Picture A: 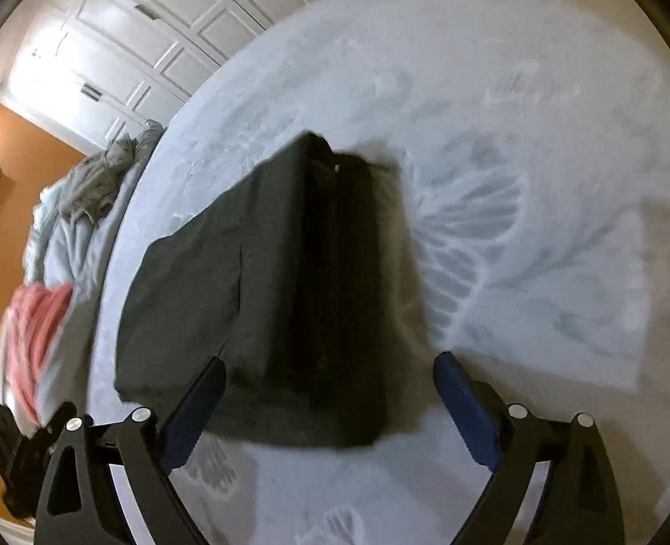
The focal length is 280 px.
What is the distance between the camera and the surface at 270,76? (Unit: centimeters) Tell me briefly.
I'd estimate 43.1 cm.

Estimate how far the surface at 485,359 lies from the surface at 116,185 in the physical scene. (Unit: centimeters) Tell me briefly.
That's roughly 140.7 cm.

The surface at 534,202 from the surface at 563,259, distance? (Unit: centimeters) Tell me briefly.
Roughly 3.5 cm.

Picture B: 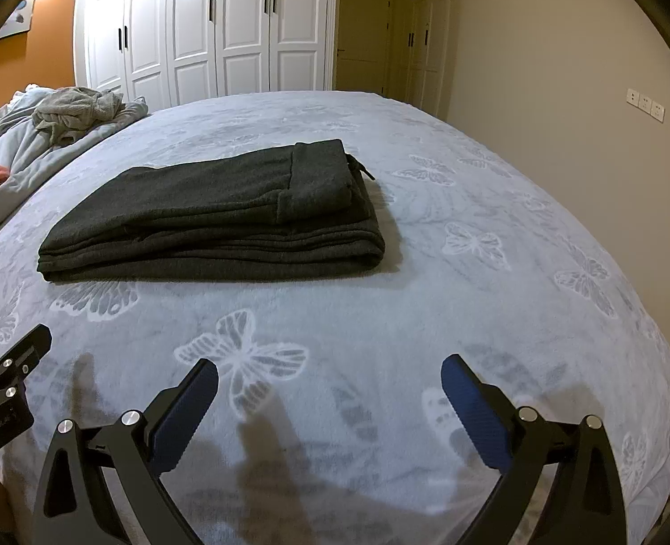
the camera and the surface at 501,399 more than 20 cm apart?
no

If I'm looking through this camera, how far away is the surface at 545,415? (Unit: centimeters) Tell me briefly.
It's about 10.7 cm away.

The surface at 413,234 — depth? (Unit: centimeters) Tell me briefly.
Roughly 22.8 cm.

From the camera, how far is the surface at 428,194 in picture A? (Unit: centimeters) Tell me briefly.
Roughly 15.2 cm.

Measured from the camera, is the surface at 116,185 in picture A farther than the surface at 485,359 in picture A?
yes

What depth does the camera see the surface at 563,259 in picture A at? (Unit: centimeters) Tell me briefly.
I'd estimate 9.7 cm.

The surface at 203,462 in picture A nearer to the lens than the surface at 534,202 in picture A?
no

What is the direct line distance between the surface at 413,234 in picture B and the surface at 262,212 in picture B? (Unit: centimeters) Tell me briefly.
Around 12.8 cm, point to point.

